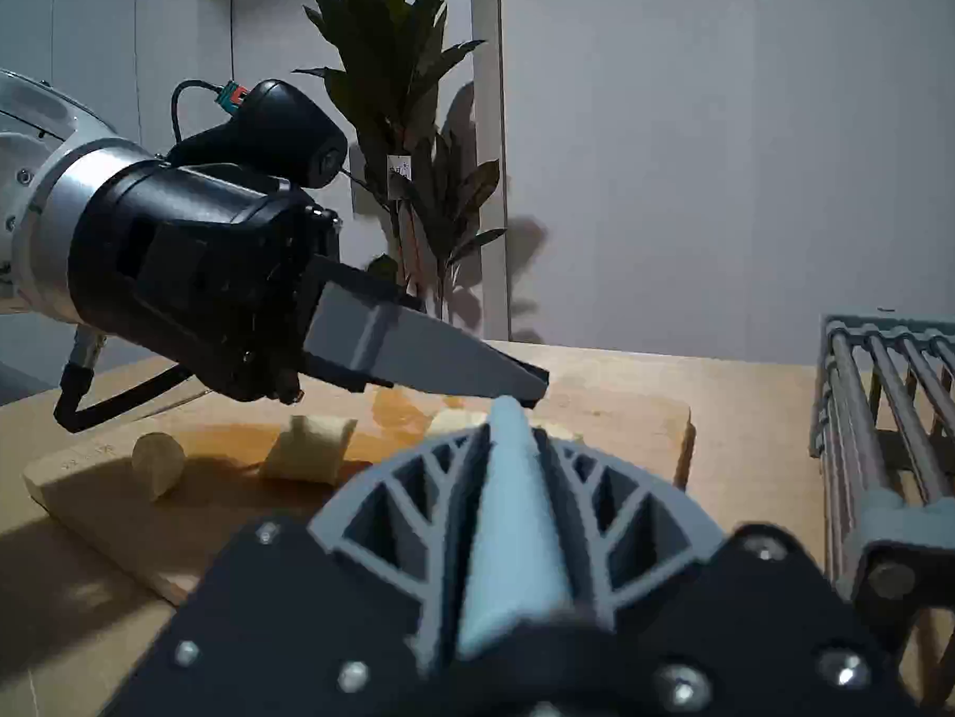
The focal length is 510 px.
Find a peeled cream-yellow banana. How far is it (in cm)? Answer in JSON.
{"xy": [307, 448], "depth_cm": 25.7}
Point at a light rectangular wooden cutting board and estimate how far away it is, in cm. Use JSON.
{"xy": [92, 495], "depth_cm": 24.2}
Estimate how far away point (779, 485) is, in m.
0.27
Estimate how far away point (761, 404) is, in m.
0.37
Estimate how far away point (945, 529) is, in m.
0.09
